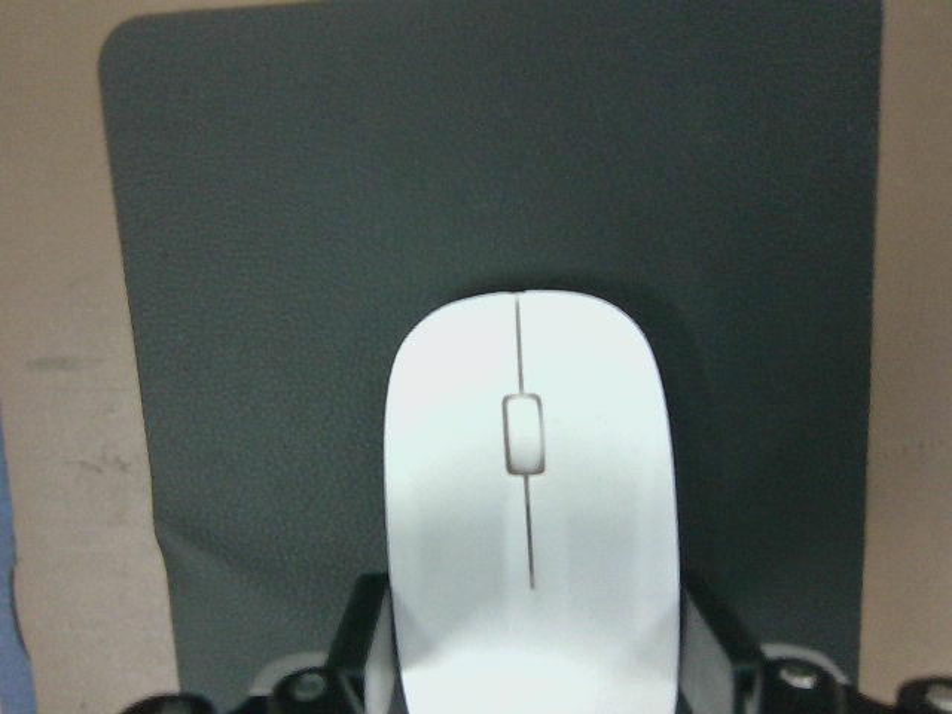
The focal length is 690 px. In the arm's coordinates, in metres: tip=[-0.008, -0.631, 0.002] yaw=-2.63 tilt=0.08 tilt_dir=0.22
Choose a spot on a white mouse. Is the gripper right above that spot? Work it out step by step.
White mouse: pixel (533, 513)
Spot straight below the gripper: (529, 606)
Error right in the image ≈ 0.001 m
Error up in the image ≈ 0.029 m
Image right, in the arm's axes = (cos(yaw), sin(yaw)) = (cos(-2.63), sin(-2.63)) = (-0.872, -0.490)
Image up, in the arm's axes = (-sin(yaw), cos(yaw)) = (0.490, -0.872)
Move = error right * image right + error up * image up = 0.001 * (-0.872, -0.490) + 0.029 * (0.490, -0.872) = (0.013, -0.026) m
Target = tip + move = (-0.008, -0.631) + (0.013, -0.026) = (0.005, -0.657) m
Length of the move = sqrt(0.013^2 + (-0.026)^2) = 0.029 m
Lined up (within 0.02 m)? 0.029 >= 0.02, so no
